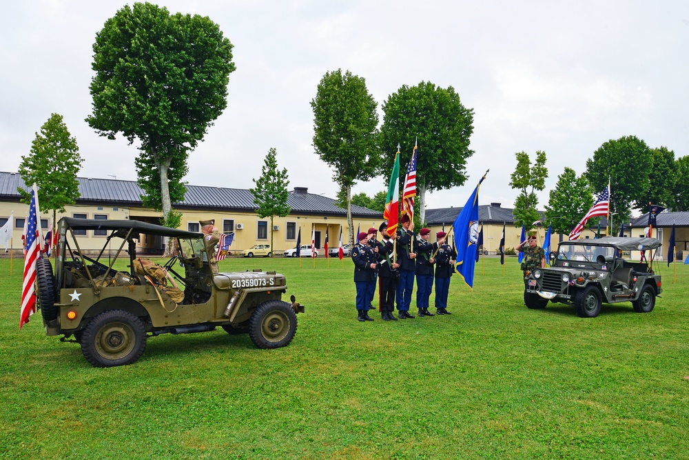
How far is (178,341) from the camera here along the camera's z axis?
824cm

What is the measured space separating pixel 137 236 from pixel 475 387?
5022 mm

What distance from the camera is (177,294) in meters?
7.25

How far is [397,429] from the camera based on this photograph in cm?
448

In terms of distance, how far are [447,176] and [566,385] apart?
38.3 m

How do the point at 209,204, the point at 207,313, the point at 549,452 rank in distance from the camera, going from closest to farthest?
the point at 549,452 → the point at 207,313 → the point at 209,204

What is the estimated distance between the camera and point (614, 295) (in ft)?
38.8

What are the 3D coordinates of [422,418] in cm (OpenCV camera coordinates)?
(73, 177, 472)

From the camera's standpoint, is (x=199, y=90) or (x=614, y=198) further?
(x=614, y=198)

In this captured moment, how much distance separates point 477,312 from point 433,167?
3128cm

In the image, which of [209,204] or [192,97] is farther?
[209,204]

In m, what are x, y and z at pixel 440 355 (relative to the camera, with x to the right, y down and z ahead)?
(1.40, 1.82, 7.32)

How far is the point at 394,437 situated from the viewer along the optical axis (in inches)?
169

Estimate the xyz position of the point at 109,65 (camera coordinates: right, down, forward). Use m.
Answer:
(-13.31, -9.32, 28.50)

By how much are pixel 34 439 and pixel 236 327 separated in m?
3.83

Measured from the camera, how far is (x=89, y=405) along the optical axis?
16.5 ft

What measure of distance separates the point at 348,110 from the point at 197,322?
1416 inches

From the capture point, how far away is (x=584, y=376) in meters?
6.25

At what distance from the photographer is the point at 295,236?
49.5 meters

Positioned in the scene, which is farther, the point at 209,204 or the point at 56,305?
the point at 209,204

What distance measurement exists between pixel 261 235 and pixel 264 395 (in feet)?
142

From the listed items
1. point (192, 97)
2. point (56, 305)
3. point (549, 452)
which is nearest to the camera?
point (549, 452)

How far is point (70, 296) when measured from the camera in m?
6.25
